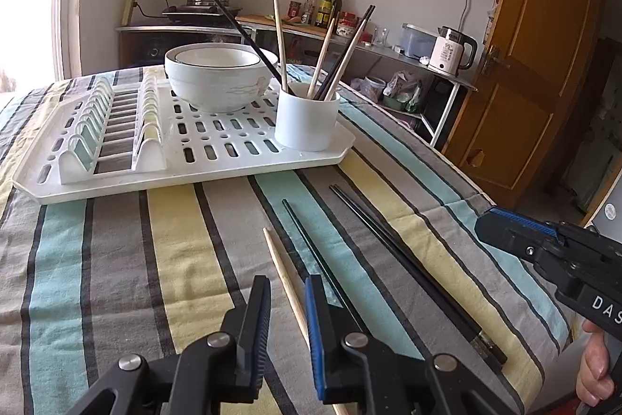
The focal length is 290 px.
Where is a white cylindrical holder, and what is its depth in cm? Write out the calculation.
Position in the image: (305, 124)
Edge pixels: (277, 110), (335, 125)
Size in the image = √((335 - 277)² + (125 - 110)²) = 60 px
Actual size ≈ 6.5 cm
Depth = focal length · actual size / size in the image = 290 · 6.5 / 60 = 31.4 cm
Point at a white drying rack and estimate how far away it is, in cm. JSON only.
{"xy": [132, 137], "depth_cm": 29.0}
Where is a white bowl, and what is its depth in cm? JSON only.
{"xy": [218, 77], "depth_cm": 30.6}
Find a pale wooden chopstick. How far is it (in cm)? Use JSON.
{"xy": [345, 412], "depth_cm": 13.2}
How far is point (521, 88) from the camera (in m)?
1.13
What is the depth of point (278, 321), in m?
0.18
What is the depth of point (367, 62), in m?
1.55
